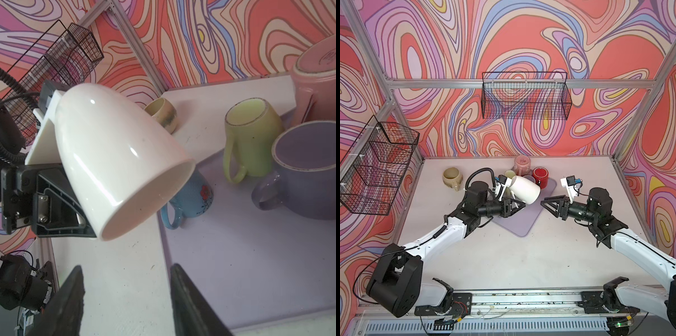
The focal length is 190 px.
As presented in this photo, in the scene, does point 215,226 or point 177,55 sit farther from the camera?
point 177,55

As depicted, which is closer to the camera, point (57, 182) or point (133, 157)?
point (133, 157)

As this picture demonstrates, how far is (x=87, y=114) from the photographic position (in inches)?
4.82

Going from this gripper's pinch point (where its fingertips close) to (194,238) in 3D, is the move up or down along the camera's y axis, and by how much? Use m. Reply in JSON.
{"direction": "down", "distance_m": 0.066}

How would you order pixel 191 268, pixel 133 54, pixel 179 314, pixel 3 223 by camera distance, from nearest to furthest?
1. pixel 179 314
2. pixel 3 223
3. pixel 191 268
4. pixel 133 54

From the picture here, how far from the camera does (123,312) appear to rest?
1.067ft

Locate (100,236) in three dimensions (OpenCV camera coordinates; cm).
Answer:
(-4.4, 4.2, 11.5)

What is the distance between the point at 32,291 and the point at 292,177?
0.539 m

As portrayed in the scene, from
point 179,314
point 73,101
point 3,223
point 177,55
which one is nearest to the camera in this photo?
point 179,314

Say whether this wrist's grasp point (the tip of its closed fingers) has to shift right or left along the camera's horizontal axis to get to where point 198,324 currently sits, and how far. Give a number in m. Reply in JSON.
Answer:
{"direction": "right", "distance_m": 0.033}

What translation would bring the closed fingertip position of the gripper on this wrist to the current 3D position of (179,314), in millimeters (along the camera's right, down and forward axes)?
(28, 7, -10)

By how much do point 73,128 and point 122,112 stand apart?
3.7 cm

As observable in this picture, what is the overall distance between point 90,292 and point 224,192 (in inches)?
13.29

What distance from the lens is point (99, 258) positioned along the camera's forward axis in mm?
426

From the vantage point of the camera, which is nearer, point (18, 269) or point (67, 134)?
point (67, 134)

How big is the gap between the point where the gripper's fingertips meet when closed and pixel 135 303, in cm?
29.2

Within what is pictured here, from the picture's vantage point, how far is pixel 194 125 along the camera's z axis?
559 mm

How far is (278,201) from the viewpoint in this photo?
0.311m

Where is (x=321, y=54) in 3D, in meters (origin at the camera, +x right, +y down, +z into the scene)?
(0.192, -0.140, 0.301)

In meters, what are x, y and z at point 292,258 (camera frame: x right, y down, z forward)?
(0.148, 0.105, 0.276)

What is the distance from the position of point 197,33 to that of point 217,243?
0.549 m

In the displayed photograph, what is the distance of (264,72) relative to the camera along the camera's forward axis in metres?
0.563

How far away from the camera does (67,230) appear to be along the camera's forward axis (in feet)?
0.536

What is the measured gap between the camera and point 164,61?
2.451 ft

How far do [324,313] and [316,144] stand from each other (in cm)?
16.5

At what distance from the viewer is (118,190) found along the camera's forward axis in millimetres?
103

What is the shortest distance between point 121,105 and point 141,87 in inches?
28.97
